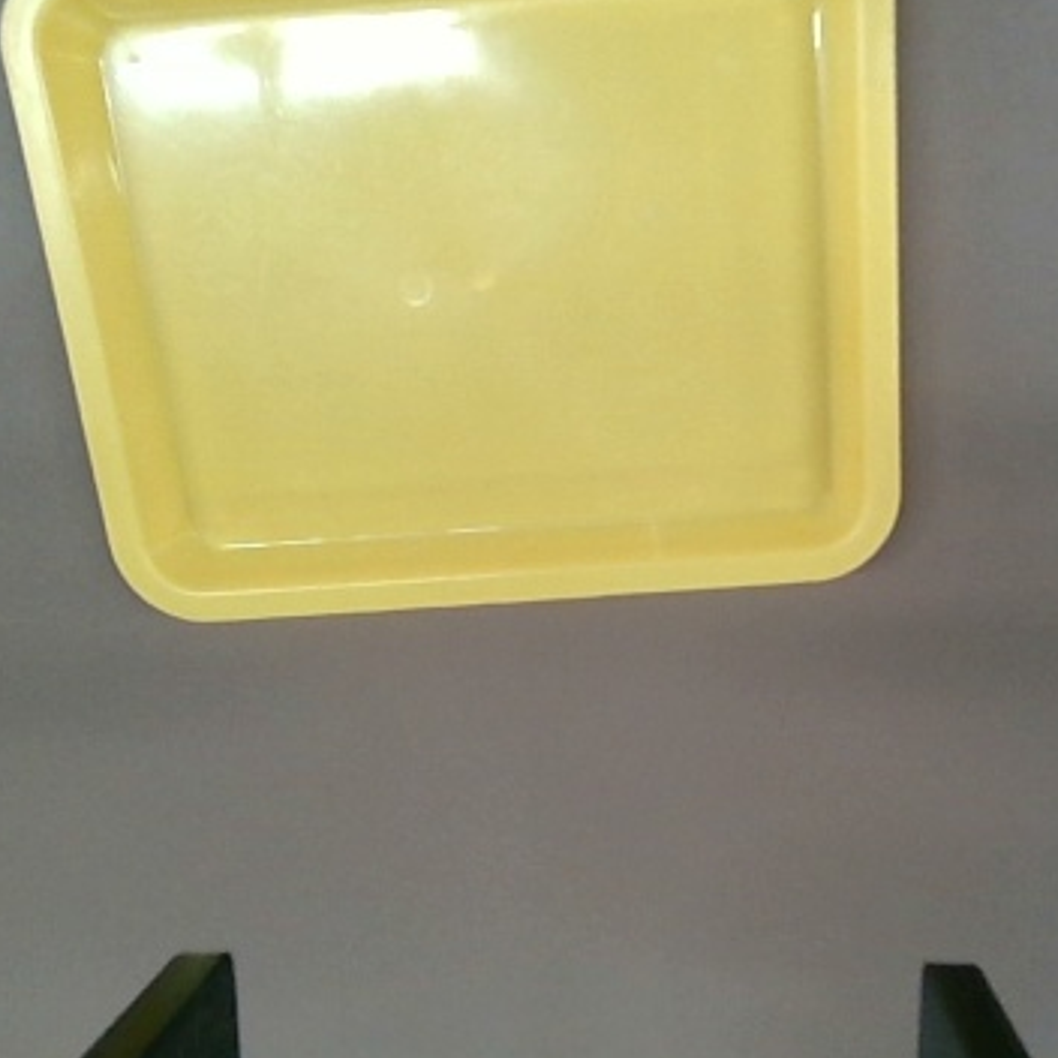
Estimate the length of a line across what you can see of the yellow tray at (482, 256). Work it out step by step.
Actual size ≈ 33.8 cm
Edge pixels: (51, 287), (897, 228)
Size in pixels = √((897 - 51)² + (287 - 228)²) = 848 px
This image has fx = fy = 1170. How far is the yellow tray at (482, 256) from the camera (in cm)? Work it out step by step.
Distance = focal length × actual size / size in pixels = 1170 × 33.8 / 848 = 46.6 cm
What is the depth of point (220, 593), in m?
0.501
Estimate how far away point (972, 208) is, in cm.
47.7
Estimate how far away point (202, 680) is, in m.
0.539
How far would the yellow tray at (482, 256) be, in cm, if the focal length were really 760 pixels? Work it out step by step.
Distance = focal length × actual size / size in pixels = 760 × 33.8 / 848 = 30.3 cm
